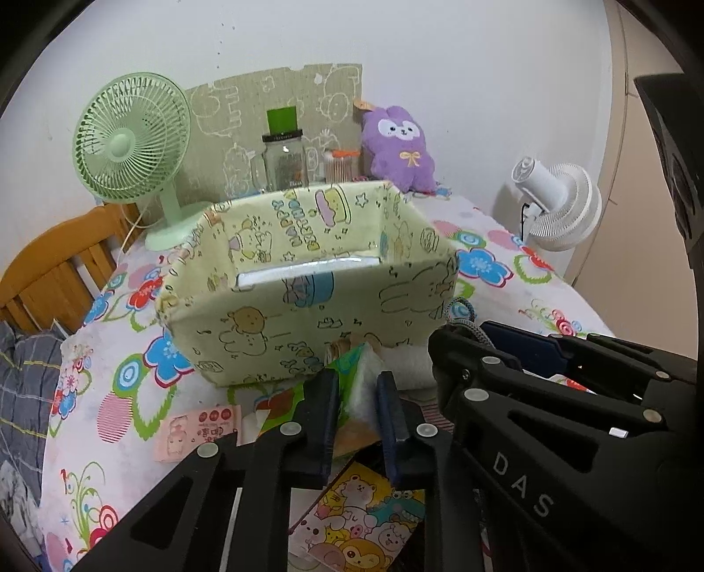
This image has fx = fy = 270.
Question: Which is farther out, the green-and-white soft pack at (355, 374) or the surface at (176, 452)?
Answer: the surface at (176, 452)

Question: So how far away from us is the surface at (234, 280) in this picture? (in cm)
Answer: 27.5 cm

Question: Find the depth of the surface at (396, 354). (in cm)
Answer: 19.2 cm

